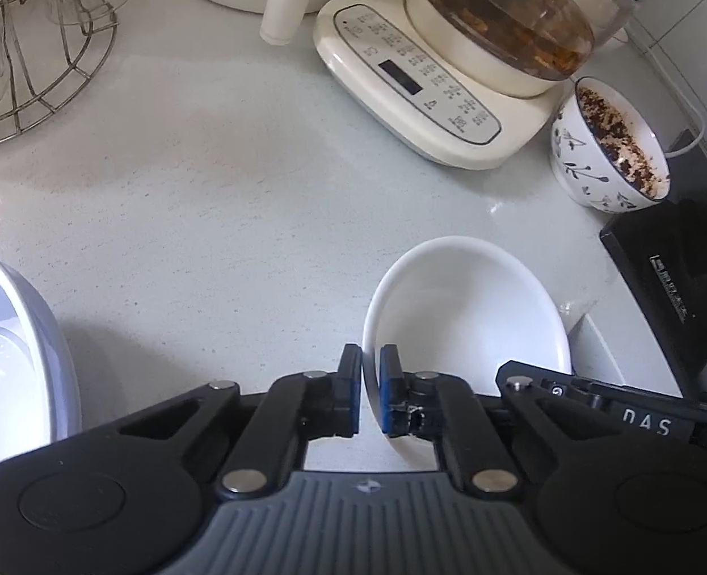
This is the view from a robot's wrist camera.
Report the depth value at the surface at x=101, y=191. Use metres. 0.195 metres
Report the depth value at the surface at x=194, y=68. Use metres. 0.236 metres
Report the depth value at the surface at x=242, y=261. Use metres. 0.212 metres
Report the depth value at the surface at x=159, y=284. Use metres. 0.194 metres
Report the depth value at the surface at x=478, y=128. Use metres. 0.252 metres
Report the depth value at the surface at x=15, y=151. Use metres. 0.180 metres
